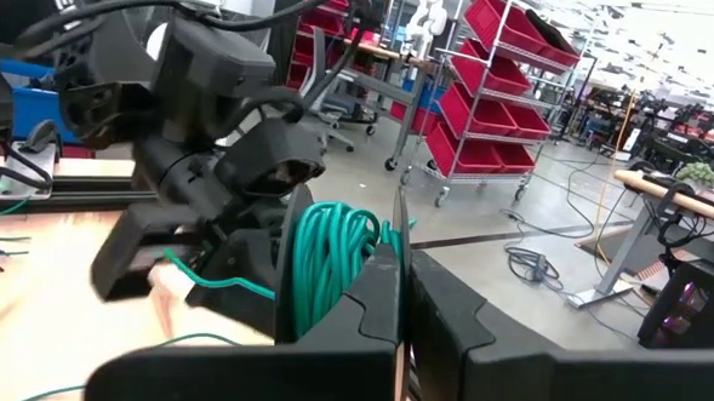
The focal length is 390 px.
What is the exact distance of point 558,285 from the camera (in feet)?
7.708

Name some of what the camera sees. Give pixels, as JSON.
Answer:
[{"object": "small wound coil", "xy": [327, 256]}]

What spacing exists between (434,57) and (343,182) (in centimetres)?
132.4

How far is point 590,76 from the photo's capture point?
206.77 inches

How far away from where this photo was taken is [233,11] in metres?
4.265

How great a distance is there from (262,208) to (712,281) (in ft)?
7.494

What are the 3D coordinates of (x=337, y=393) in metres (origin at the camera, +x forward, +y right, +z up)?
(0.036, -0.002, -0.018)

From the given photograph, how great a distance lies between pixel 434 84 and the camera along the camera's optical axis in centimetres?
322.9

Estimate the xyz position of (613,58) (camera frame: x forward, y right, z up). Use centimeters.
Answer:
(508.8, 342.5, 189.0)

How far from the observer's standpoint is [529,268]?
245.7 centimetres

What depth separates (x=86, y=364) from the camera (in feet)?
1.078

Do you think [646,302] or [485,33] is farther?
[485,33]

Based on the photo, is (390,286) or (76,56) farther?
(76,56)

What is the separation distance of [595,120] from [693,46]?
4.384 ft

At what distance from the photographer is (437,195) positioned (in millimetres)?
3303

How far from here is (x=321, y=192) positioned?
2.748 metres

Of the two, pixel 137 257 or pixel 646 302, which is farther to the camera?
pixel 646 302

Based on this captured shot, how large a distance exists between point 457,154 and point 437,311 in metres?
3.042
